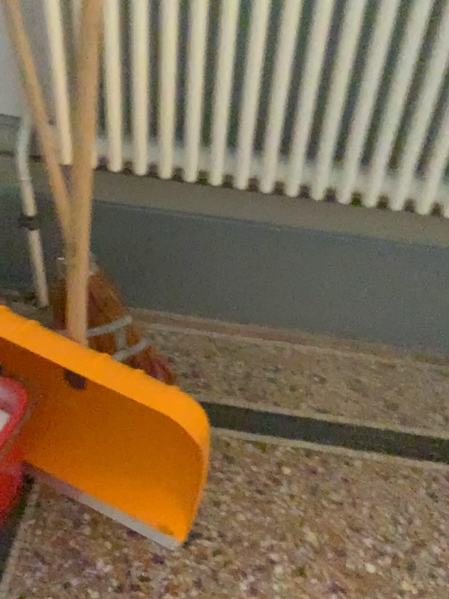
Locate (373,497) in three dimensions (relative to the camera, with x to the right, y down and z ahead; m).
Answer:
(0.27, 0.36, 1.52)

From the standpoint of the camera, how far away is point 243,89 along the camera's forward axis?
1.30m

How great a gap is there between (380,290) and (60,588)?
2.71 feet

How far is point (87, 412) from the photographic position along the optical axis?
1.46 metres

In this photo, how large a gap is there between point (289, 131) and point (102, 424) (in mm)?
611

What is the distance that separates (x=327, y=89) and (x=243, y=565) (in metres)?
0.82

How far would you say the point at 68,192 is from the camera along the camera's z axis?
3.82 feet

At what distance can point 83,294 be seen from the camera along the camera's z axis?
1305 millimetres

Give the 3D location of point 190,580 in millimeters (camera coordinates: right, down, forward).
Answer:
(-58, 474, 1392)

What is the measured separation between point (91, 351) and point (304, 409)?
0.52m

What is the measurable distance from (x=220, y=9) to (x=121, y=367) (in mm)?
577

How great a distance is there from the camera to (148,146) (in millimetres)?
1384

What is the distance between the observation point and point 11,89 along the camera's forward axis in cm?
148

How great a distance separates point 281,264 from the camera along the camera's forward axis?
5.39 ft

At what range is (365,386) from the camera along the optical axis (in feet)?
5.54

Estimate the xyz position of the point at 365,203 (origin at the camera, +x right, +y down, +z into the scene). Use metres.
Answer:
(0.25, -0.17, 1.45)

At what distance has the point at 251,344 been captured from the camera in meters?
1.75
